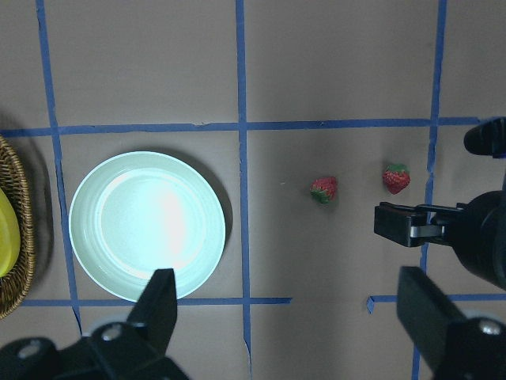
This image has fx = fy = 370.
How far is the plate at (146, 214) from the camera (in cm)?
46.9
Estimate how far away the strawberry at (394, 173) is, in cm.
45.2
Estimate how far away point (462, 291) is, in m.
0.502
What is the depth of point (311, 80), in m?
0.449
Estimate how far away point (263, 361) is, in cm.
52.5
